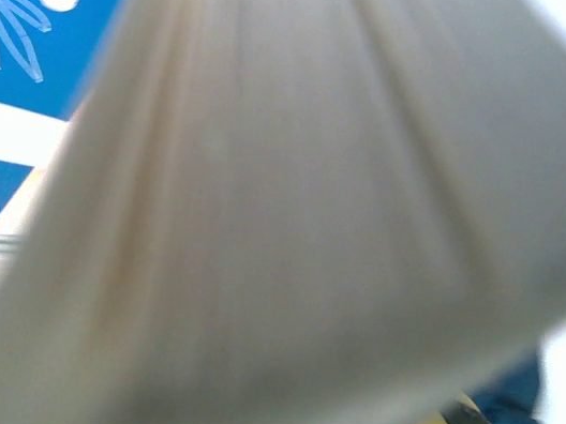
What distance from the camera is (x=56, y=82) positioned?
1.702 ft

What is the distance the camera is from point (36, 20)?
0.439 m

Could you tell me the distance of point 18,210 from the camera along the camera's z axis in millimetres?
745

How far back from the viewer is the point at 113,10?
1.485ft

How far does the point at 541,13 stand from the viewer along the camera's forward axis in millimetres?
314

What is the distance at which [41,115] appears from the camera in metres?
0.559

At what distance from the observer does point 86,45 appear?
483 mm
